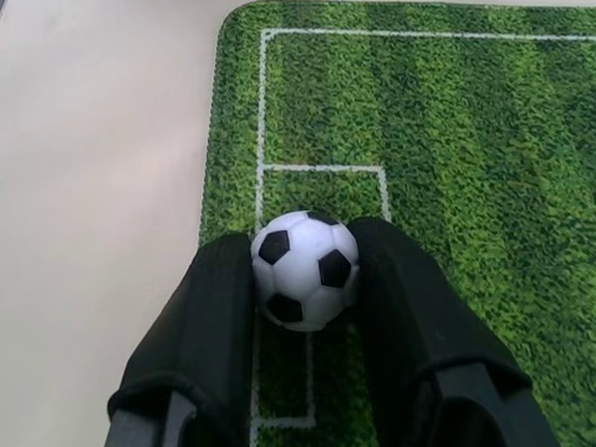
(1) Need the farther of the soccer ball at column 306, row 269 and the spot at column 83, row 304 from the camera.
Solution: The spot at column 83, row 304.
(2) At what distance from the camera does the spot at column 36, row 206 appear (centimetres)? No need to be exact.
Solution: 11 centimetres.
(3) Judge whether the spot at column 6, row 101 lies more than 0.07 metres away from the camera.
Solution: Yes.
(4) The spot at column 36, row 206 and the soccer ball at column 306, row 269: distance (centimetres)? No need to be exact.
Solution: 7 centimetres.
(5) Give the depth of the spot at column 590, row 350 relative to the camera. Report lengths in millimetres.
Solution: 102 millimetres.
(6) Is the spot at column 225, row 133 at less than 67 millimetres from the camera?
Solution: No.
